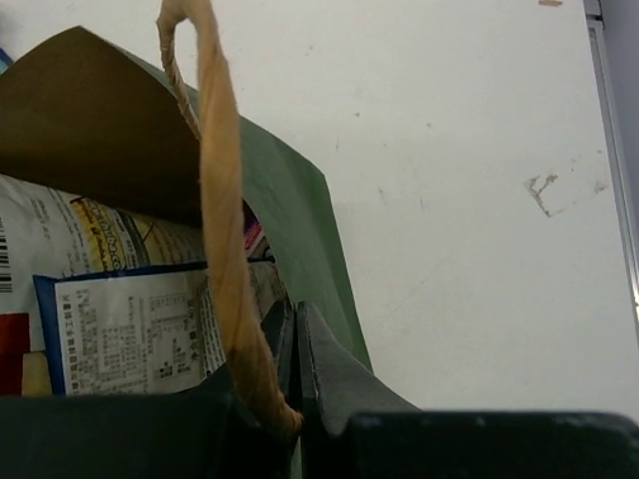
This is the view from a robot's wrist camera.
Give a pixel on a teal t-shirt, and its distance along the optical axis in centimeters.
I'd need a view that shows the teal t-shirt, and this one doesn't.
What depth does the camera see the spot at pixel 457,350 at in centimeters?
46.6 cm or so.
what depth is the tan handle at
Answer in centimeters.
It's roughly 5.9 cm from the lens.
